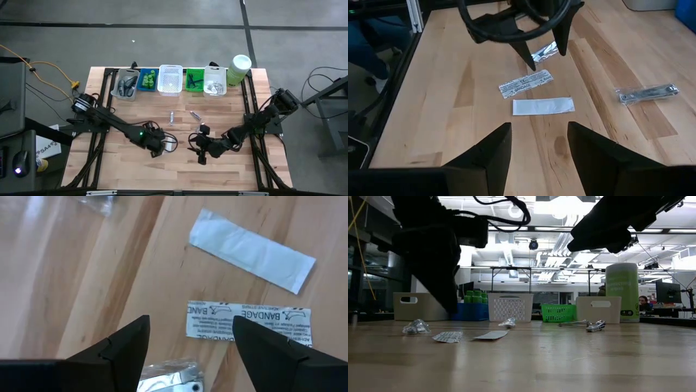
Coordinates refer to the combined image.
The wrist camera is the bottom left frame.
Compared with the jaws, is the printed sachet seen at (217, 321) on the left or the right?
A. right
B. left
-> A. right
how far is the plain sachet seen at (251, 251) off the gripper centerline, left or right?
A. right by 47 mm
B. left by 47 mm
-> A. right by 47 mm
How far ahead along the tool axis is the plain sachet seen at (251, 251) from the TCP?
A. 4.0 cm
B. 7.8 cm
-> A. 4.0 cm
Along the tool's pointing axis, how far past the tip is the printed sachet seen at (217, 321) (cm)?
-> 2.4 cm
